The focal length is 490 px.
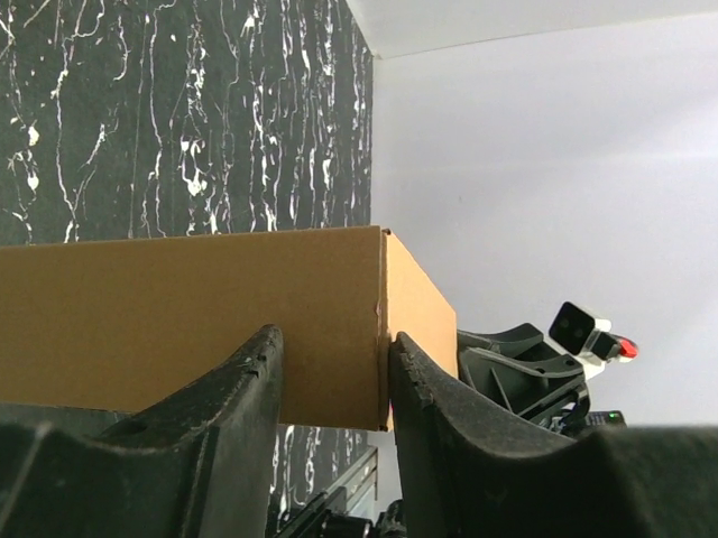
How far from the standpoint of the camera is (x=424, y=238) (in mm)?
881

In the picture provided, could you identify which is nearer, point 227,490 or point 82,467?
point 82,467

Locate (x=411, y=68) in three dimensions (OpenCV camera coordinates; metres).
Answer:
(0.098, -0.380, 0.927)

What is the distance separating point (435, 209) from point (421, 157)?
0.102 metres

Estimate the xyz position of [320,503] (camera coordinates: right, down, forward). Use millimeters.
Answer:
(-49, 295, 601)

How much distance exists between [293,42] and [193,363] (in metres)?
0.483

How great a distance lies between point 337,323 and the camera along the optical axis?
0.141 metres

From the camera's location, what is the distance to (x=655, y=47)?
0.824 meters

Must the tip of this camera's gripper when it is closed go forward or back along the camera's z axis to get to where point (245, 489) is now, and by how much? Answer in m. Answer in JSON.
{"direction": "back", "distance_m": 0.061}

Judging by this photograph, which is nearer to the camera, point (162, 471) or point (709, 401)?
point (162, 471)

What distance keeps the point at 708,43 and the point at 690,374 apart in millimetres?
535

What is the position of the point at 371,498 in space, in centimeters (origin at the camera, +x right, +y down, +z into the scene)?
(2.3, 40.7, 85.6)

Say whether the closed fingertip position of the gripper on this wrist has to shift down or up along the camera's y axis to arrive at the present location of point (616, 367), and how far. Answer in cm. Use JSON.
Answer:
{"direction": "down", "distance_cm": 13.8}

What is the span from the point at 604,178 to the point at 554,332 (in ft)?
1.495

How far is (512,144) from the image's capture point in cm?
86.4

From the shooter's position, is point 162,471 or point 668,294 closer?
point 162,471

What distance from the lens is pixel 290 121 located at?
529mm

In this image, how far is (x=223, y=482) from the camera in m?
0.072

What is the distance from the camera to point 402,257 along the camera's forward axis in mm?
165

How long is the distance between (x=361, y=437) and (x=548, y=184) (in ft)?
1.744

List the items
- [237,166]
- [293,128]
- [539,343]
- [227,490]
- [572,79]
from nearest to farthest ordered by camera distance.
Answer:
[227,490], [237,166], [539,343], [293,128], [572,79]

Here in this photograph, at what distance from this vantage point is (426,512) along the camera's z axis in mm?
79

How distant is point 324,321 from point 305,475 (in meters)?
0.480

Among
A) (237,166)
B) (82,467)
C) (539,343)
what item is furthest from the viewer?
(539,343)

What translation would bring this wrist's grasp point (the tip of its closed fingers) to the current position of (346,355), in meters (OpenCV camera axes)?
(0.004, 0.006, -0.010)

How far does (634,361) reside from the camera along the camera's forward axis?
77.9 centimetres

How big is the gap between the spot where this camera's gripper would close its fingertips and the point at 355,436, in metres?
0.659
